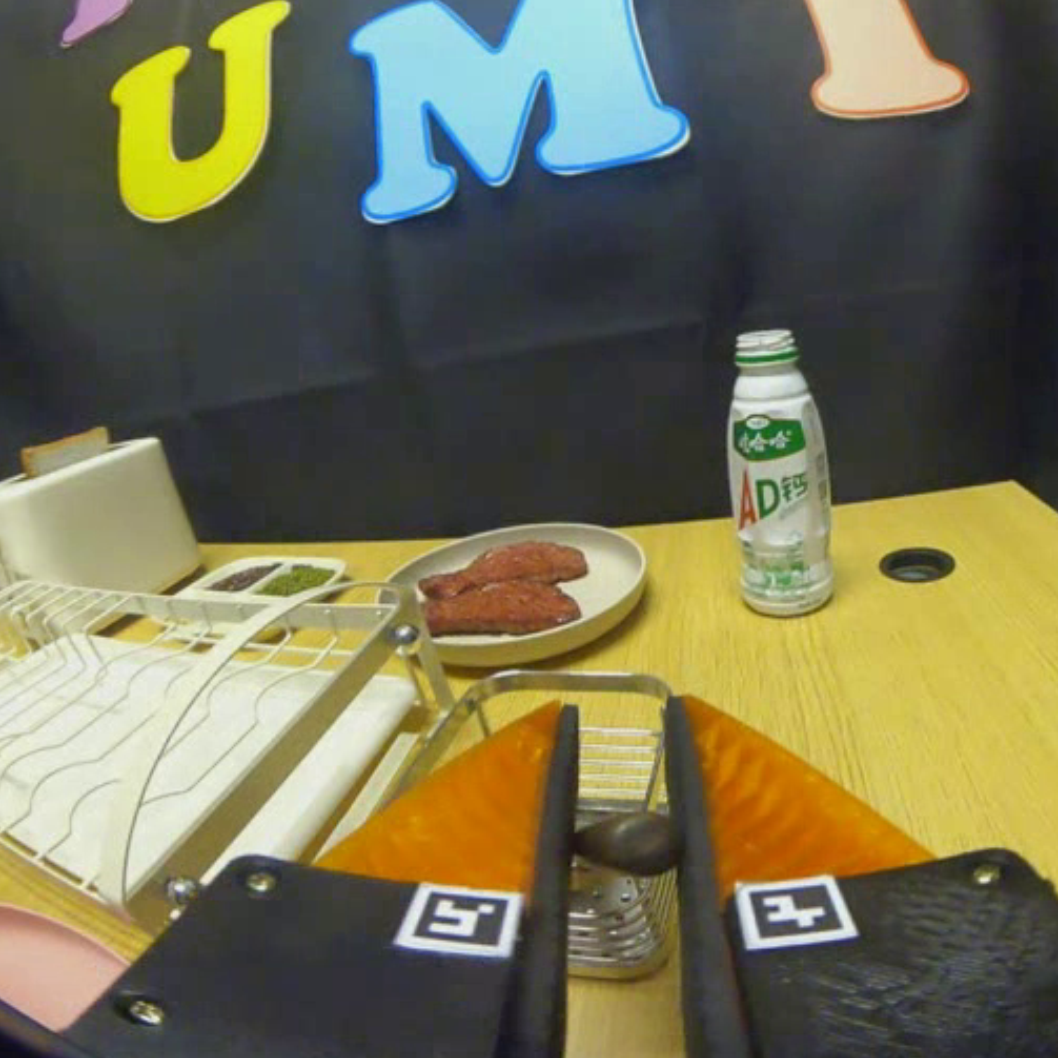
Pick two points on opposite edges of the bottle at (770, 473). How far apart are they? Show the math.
True size: about 6.0 cm
Edge pixels: (728, 475), (829, 471)
Size in pixels = sqrt((829 - 728)^2 + (475 - 471)^2) = 101 px
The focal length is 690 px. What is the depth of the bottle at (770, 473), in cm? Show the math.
Distance from the camera = focal length * true size / size in pixels = 690 * 6.0 / 101 = 41.0 cm
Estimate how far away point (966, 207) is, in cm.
56.1
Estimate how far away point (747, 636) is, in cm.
39.7
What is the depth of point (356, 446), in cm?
68.4
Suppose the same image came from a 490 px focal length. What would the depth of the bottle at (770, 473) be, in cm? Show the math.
Distance from the camera = focal length * true size / size in pixels = 490 * 6.0 / 101 = 29.1 cm
